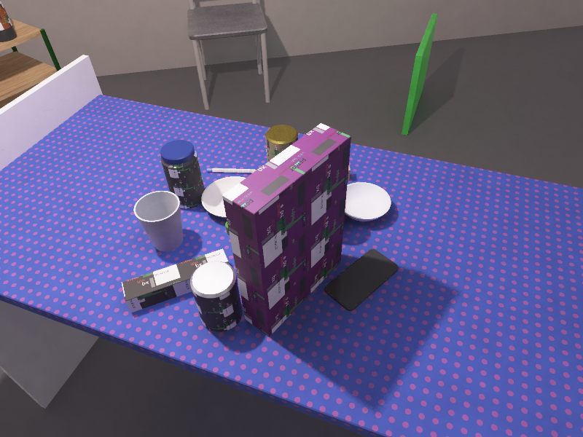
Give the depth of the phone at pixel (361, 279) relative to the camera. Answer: Around 0.830 m.
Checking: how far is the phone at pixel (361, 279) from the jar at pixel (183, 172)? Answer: The distance is about 0.417 m.
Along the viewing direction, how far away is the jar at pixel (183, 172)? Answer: The depth is 0.910 m.
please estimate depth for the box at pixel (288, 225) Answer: 0.632 m, roughly.
